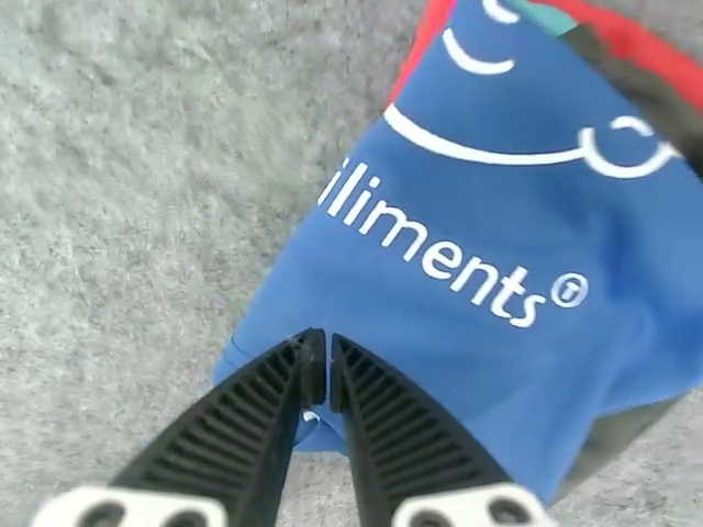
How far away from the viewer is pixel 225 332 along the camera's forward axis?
0.795 feet

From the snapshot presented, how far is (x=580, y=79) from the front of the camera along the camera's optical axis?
13.4 centimetres

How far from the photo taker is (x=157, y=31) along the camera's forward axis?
199 mm

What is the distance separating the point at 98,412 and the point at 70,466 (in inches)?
1.49

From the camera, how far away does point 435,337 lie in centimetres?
17.5

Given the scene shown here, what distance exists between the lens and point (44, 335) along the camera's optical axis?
0.781 feet

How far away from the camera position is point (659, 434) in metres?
0.276

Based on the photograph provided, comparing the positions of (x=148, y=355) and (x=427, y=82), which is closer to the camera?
(x=427, y=82)

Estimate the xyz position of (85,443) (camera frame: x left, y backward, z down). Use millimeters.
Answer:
(144, -258, 93)

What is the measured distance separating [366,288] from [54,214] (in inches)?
5.91

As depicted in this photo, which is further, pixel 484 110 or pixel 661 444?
pixel 661 444

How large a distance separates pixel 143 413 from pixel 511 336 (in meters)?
0.190

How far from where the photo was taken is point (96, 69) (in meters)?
0.202

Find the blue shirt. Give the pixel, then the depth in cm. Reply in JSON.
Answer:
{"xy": [483, 220], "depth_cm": 15.9}

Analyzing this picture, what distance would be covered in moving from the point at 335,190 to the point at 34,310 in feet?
0.556

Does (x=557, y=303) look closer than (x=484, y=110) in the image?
No

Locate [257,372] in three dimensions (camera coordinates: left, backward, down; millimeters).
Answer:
(24, -112, 25)

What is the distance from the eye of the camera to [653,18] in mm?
206
